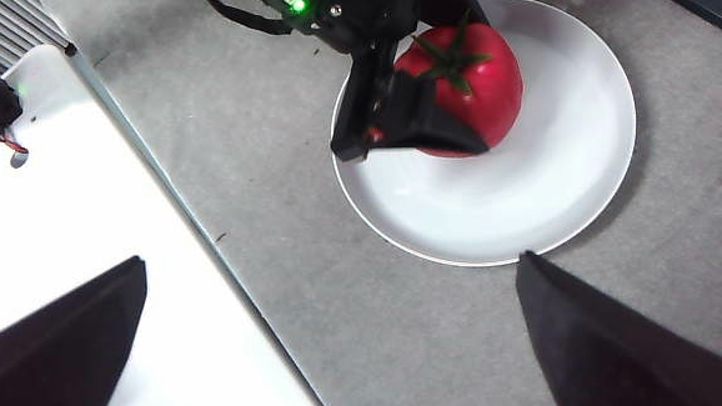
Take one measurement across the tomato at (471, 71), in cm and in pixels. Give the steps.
True size: about 6.8 cm
Edge pixels: (424, 32), (518, 110)
Size in pixels = sqrt((518 - 424)^2 + (110 - 32)^2) = 122 px
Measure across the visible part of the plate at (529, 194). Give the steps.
True size: about 17.8 cm
Edge pixels: (406, 250), (600, 39)
Size in pixels = sqrt((600 - 406)^2 + (250 - 39)^2) = 287 px
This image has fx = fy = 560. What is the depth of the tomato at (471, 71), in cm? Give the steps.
Depth = focal length * true size / size in pixels = 560 * 6.8 / 122 = 31.2 cm
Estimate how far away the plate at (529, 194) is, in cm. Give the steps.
Depth = focal length * true size / size in pixels = 560 * 17.8 / 287 = 34.7 cm
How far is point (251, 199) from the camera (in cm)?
41.1
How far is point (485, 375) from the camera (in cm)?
31.6
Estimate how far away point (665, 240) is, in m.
0.312
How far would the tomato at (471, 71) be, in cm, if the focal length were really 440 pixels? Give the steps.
Depth = focal length * true size / size in pixels = 440 * 6.8 / 122 = 24.5 cm
